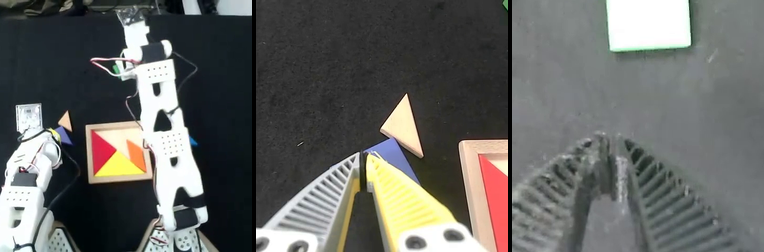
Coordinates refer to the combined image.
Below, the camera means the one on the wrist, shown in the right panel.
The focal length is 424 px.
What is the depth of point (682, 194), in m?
0.099
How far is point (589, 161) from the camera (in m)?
0.114
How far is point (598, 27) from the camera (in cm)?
20.1
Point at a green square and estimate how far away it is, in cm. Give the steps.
Pixel: (648, 6)
Opposite edges: (605, 10), (690, 4)
Size in pixels = sqrt((690 - 605)**2 + (10 - 4)**2) = 85 px
True size ~ 3.9 cm
Distance from the camera = focal length * true size / size in pixels = 424 * 3.9 / 85 = 19.5 cm
